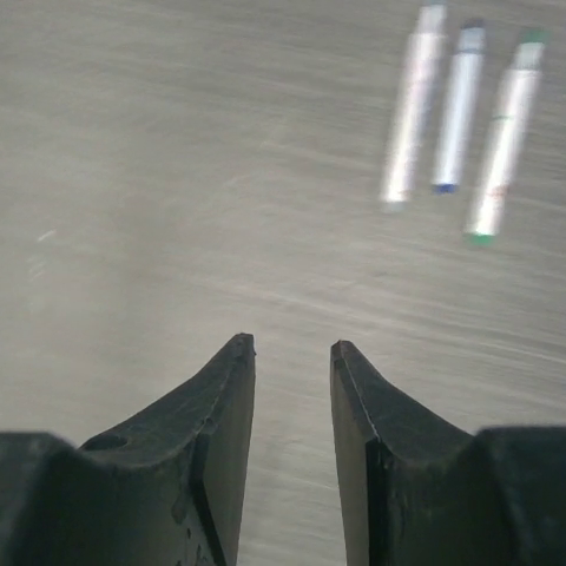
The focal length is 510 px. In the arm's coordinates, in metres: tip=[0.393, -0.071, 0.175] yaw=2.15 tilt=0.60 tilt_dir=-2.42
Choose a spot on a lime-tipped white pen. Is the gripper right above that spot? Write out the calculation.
Lime-tipped white pen: at (520, 81)
Spot straight below the gripper: (320, 243)
Offset right in the picture: about 0.104 m
Offset up in the picture: about 0.090 m
Picture right, in the arm's axes = (cos(yaw), sin(yaw)) = (cos(2.15), sin(2.15)) = (-0.547, 0.837)
Picture up, in the arm's axes = (-sin(yaw), cos(yaw)) = (-0.837, -0.547)
Move = offset right * picture right + offset up * picture up = 0.104 * (-0.547, 0.837) + 0.090 * (-0.837, -0.547) = (-0.132, 0.038) m
Goal = tip + move = (0.393, -0.071) + (-0.132, 0.038) = (0.261, -0.033) m
Length of the move = sqrt((-0.132)^2 + 0.038^2) = 0.137 m
Lined up (within 0.02 m)? 0.137 >= 0.02, so no
